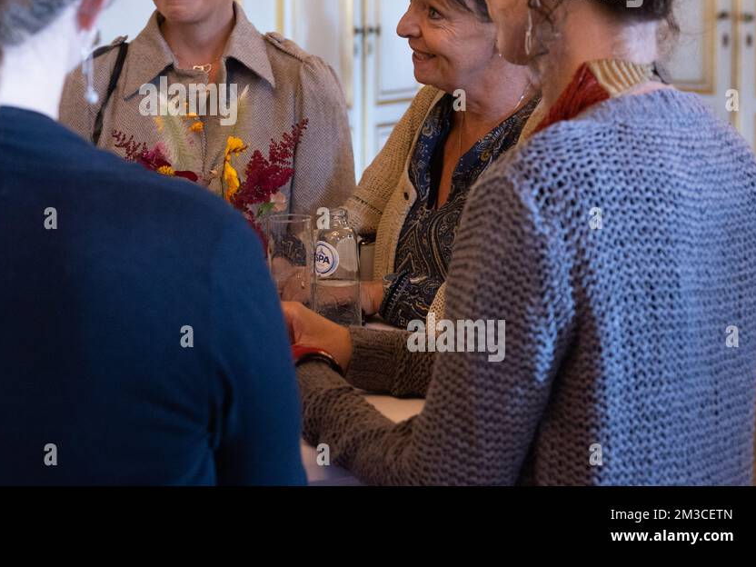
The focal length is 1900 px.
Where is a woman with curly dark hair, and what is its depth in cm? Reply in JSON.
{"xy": [586, 200], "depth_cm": 169.2}
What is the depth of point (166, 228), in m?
1.494
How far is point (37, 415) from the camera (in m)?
1.506
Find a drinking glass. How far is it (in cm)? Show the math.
Location: (291, 254)
Endpoints: (286, 213), (298, 300)
Size in pixels = √((298 - 286)² + (300 - 213)²) = 88 px
Actual size ≈ 10.0 cm
Depth = focal length · actual size / size in pixels = 1900 · 10.0 / 88 = 215.9 cm
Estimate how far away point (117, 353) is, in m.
1.495
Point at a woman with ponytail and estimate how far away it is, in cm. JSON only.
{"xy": [5, 219], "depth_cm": 149.7}
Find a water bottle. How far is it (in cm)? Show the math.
Location: (337, 271)
Endpoints: (333, 208), (342, 325)
Size in pixels = √((342 - 333)² + (325 - 208)²) = 117 px
Actual size ≈ 13.8 cm
Depth = focal length · actual size / size in pixels = 1900 · 13.8 / 117 = 224.1 cm
